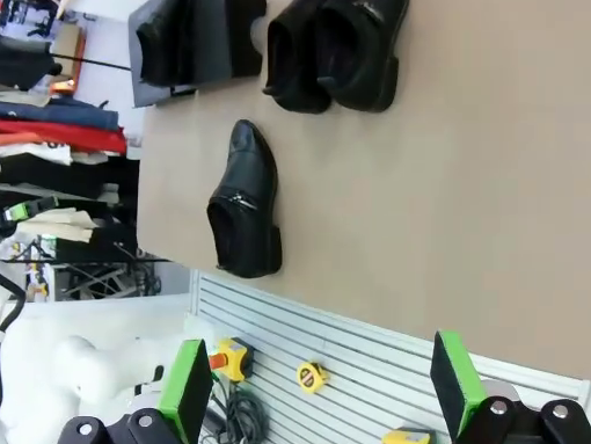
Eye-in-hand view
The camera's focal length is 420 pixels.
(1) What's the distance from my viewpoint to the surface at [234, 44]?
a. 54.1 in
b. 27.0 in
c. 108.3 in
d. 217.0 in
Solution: b. 27.0 in
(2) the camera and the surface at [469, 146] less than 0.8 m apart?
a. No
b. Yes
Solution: b. Yes
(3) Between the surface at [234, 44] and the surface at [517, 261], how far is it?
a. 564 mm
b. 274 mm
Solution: a. 564 mm
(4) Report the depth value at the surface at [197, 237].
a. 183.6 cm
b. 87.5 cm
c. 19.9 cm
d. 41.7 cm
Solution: b. 87.5 cm
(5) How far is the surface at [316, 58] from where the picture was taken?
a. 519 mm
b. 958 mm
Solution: a. 519 mm
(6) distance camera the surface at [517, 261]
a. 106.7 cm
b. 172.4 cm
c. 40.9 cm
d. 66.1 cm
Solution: c. 40.9 cm
